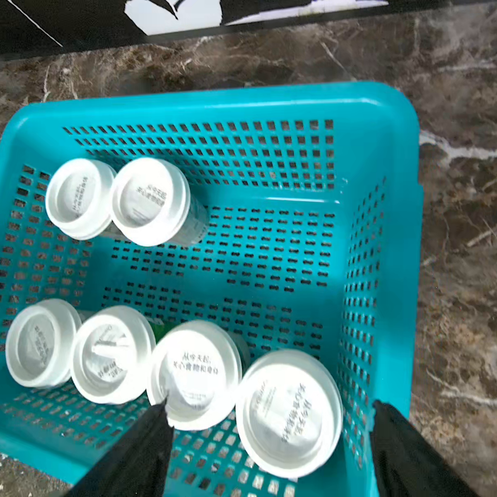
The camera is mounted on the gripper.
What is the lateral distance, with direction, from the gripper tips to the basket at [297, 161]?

2.4 cm right.

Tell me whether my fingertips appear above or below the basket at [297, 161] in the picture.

Below.

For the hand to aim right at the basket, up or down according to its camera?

Up.

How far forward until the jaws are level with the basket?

~18.2 cm.

